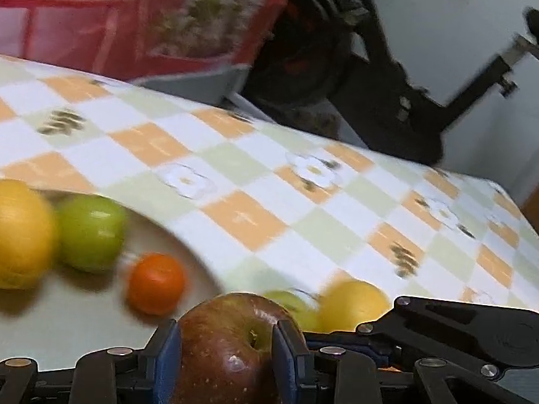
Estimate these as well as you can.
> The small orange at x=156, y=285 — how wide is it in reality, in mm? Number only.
32
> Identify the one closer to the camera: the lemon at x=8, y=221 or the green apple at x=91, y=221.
lemon
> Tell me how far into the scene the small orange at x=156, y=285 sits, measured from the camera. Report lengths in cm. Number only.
25.7
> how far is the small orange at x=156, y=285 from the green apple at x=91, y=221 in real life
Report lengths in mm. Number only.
52
